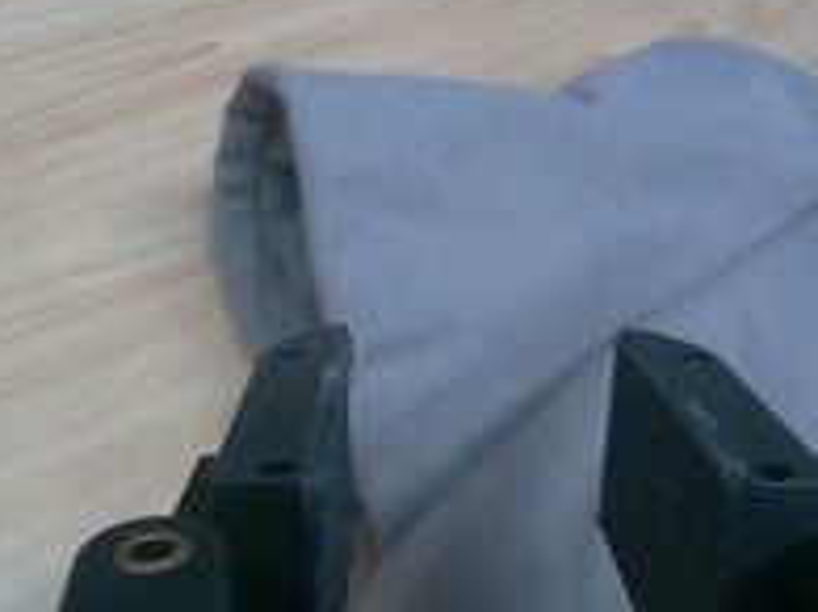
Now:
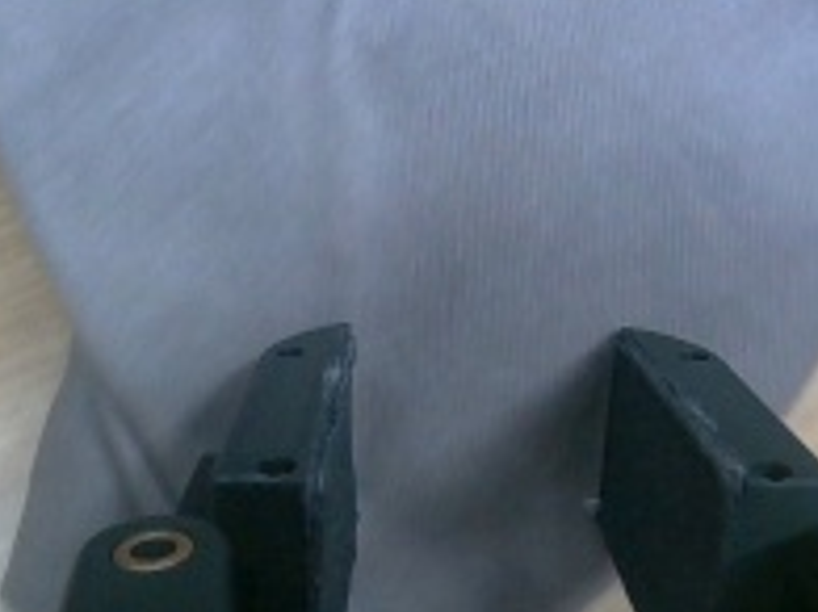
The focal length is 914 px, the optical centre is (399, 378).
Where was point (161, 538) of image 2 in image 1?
on the gripper
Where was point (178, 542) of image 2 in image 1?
on the gripper
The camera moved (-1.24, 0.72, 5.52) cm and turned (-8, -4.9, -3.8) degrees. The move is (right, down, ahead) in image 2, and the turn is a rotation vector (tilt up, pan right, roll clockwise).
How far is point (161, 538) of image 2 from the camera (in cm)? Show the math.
Same point in image 1: it moves with the camera, so can't triangulate
Depth by eye: about 7.2 cm
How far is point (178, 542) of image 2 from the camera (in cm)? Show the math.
Same point in image 1: it moves with the camera, so can't triangulate
Depth by eye: about 7.2 cm
